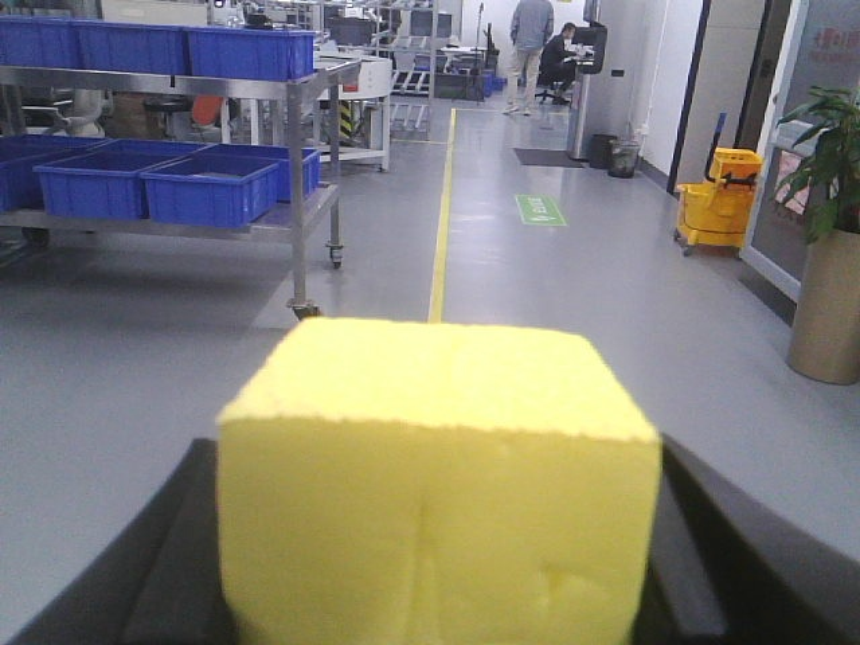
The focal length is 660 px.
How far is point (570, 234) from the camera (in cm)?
373.2
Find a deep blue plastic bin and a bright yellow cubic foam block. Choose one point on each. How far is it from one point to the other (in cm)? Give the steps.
Deep blue plastic bin: pixel (204, 188), depth ≈ 225.4 cm
Bright yellow cubic foam block: pixel (434, 484), depth ≈ 7.5 cm
Offset in the image plane ≈ 85.5 cm
Depth offset = 225.4 − 7.5 = 217.9 cm
Distance = √(offset in the image plane² + depth offset²) = √(85.5² + 217.9²) = 234.1 cm
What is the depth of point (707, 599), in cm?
8.3
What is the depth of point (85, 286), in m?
2.731
